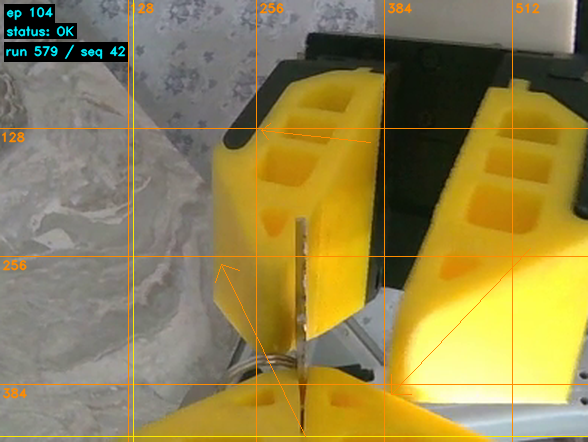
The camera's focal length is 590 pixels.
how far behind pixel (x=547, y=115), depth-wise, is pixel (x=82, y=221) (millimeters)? 411 mm
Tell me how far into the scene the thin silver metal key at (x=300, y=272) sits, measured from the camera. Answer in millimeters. 89 mm
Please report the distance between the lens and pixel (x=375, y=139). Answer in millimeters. 129 mm
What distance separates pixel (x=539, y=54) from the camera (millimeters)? 130 mm
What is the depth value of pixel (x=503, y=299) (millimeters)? 84 mm
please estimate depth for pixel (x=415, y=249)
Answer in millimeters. 158 mm
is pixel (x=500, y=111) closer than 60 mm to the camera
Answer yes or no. No
